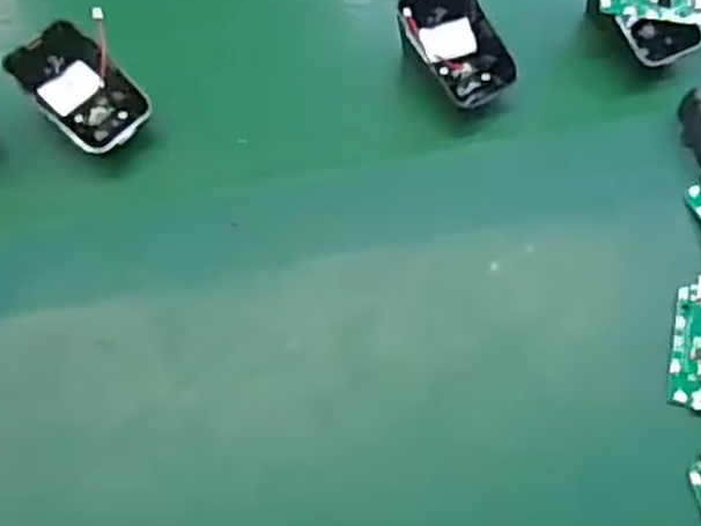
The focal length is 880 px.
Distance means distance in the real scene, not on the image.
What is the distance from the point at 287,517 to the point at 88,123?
225 millimetres

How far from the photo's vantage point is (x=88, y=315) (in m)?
0.420

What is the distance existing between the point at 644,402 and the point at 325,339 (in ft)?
0.493

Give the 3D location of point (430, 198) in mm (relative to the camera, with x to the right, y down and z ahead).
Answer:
(41, -33, 440)

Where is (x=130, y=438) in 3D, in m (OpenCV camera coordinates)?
(-0.097, 0.078, 0.398)

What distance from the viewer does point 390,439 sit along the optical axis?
414 millimetres

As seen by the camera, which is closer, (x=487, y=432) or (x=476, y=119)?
(x=487, y=432)

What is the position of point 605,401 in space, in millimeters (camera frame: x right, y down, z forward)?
(118, 64, 403)

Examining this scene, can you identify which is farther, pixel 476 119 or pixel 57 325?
pixel 476 119

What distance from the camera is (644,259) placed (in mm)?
419

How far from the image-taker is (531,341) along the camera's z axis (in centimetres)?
41.6

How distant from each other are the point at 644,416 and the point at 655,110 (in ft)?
0.559

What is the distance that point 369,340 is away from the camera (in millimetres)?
418

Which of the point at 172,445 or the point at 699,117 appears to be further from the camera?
the point at 699,117

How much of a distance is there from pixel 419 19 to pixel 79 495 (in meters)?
0.285

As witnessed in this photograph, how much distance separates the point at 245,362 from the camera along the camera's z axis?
41.1 centimetres

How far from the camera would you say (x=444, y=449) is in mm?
413

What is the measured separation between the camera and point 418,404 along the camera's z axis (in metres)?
0.416

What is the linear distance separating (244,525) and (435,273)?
0.144m

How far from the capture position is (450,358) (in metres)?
0.418
